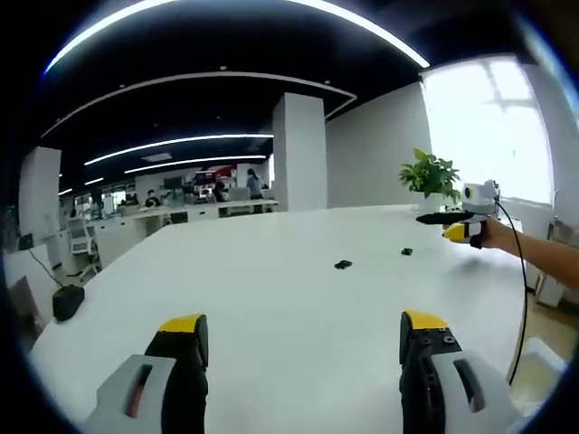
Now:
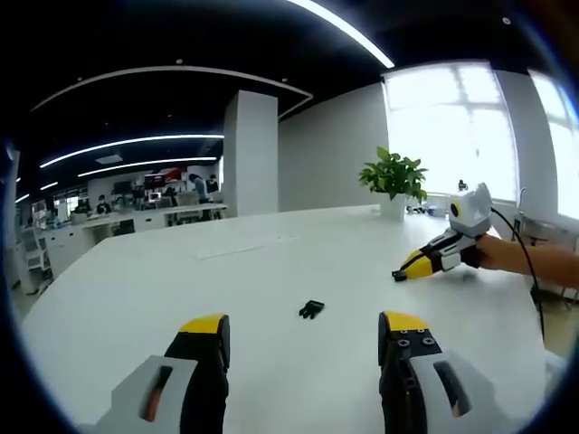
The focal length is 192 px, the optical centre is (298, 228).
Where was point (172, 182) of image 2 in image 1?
[222, 178]
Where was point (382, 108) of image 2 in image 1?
[422, 108]
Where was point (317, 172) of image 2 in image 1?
[365, 171]
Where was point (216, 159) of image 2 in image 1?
[266, 157]
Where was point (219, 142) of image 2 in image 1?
[268, 141]
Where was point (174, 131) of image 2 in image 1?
[222, 131]
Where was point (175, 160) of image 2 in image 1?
[224, 158]
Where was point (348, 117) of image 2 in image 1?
[392, 117]
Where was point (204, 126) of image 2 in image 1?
[253, 126]
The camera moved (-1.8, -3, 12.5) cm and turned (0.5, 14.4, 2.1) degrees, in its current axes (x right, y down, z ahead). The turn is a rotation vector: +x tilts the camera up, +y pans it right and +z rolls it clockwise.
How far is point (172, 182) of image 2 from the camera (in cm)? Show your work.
Same point in image 1: (222, 178)
Lens distortion: too large to triangulate
Depth by eye ≈ 450.4 cm
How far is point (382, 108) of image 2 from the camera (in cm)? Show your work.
Same point in image 1: (422, 108)
Lens distortion: too large to triangulate
Depth by eye ≈ 207.6 cm
